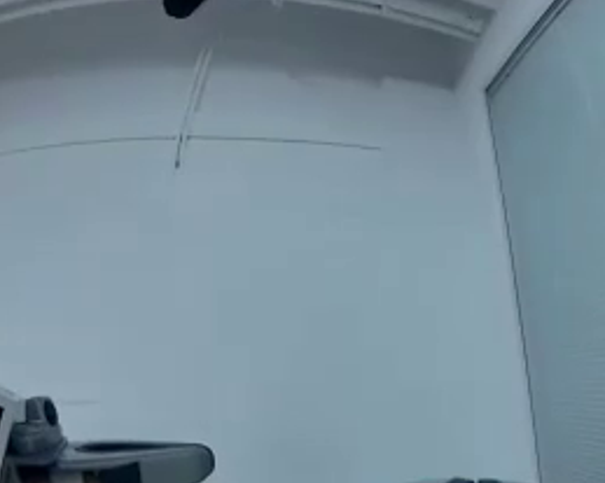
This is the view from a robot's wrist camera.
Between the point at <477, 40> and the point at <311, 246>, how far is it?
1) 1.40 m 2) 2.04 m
1
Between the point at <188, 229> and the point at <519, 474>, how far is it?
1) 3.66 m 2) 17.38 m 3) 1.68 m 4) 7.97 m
3
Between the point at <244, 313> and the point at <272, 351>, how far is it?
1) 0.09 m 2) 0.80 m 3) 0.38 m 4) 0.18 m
4
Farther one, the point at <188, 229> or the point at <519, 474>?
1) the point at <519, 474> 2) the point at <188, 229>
2
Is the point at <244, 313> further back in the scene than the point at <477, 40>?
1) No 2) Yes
1
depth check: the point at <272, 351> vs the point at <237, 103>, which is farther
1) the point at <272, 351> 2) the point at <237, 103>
2
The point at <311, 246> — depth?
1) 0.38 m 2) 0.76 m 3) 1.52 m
3
